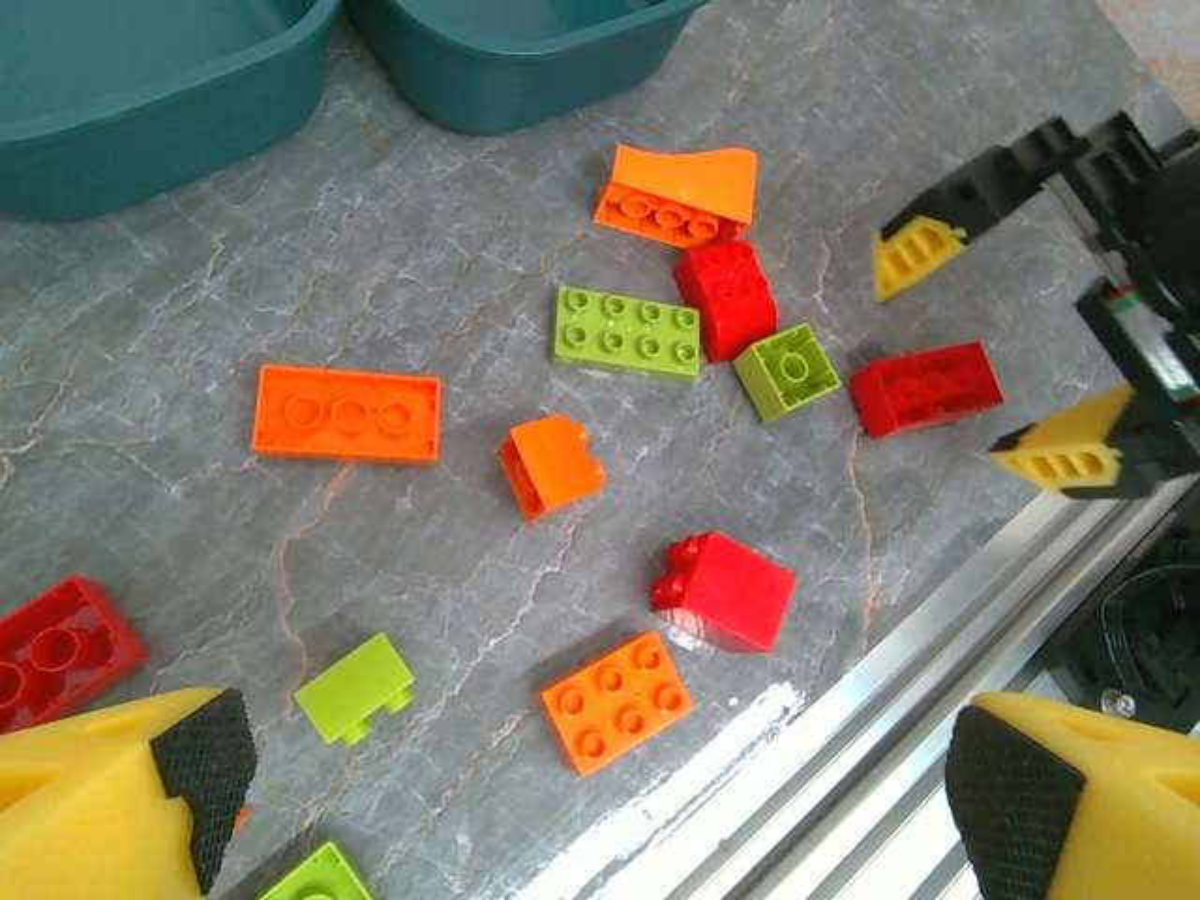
Ranking the objects by how close they appear to the image's bottom edge, closest first, does the red lego at [726, 595] rank above the lime green brick at [602, 329]?
Answer: yes
Cropping away the upper part of the picture bit by bit, which of the lime square brick at [784, 370] or the red lego at [726, 595] is the last to remain?
Answer: the red lego
Laying a cloth over one half of the frame, left or right, which half leaves the lime square brick at [784, 370] covered?
Answer: right
If someone meant to list the lime square brick at [784, 370] and the lime green brick at [602, 329] from right to left but mistakenly went left to right, which would they name first, the lime green brick at [602, 329] or the lime square brick at [784, 370]?
Answer: the lime green brick
